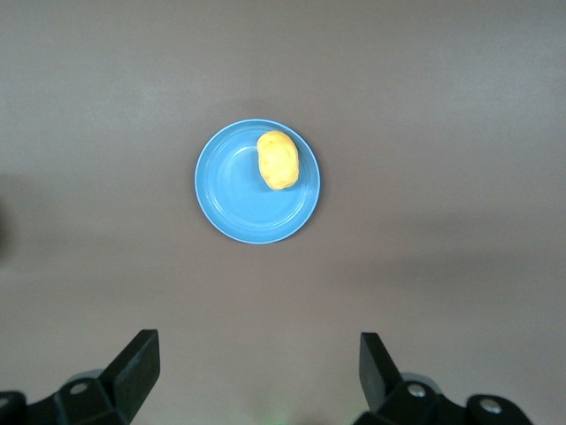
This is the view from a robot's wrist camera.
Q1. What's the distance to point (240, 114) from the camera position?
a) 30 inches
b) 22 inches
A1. b

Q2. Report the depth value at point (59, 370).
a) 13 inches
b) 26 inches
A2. b

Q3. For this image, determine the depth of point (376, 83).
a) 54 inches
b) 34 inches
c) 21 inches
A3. c

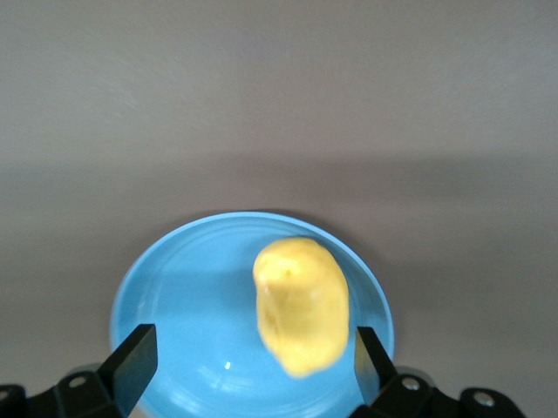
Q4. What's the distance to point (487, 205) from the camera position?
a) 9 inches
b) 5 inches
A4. a

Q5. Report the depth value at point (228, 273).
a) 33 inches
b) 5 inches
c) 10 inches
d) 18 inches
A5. c

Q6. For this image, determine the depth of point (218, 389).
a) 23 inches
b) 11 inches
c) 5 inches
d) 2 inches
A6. b

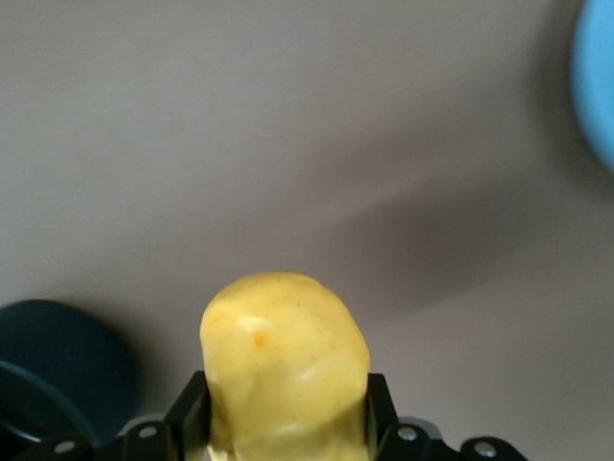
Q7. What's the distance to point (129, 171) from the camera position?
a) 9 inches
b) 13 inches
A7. b

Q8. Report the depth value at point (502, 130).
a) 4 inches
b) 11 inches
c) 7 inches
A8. b

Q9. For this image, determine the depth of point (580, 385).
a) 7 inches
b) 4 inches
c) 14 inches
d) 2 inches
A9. c

